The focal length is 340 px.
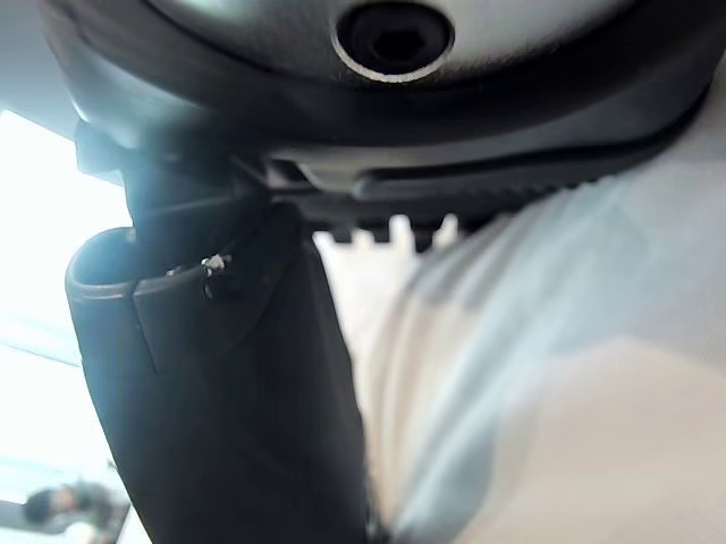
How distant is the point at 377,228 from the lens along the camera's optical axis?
0.104 metres

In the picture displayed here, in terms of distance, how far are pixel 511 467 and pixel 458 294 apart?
46 millimetres

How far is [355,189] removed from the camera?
7.6 centimetres

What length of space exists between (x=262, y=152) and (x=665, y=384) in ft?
0.272

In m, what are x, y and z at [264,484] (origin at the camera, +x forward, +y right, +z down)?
(0.057, -0.017, 0.035)

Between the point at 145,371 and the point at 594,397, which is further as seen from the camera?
the point at 594,397

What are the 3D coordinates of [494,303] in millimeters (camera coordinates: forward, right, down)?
(92, 34, 7)

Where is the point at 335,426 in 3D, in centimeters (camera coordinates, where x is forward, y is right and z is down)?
(6.4, -0.6, 2.8)

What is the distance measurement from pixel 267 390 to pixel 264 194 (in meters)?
0.034

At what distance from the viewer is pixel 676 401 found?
6.1 centimetres

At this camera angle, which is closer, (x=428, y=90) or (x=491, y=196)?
(x=428, y=90)

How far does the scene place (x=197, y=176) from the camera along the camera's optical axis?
0.054 m

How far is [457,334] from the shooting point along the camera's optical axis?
99 mm

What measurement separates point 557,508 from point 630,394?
1.05 inches

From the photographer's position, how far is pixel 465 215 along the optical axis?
10.2 cm

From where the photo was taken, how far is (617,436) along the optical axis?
0.214 ft

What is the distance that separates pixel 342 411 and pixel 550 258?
2.34 inches

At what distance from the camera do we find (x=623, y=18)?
43 mm

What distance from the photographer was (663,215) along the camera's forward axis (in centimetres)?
6.8

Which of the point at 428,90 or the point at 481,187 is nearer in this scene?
the point at 428,90

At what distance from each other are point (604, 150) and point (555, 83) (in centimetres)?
2.7
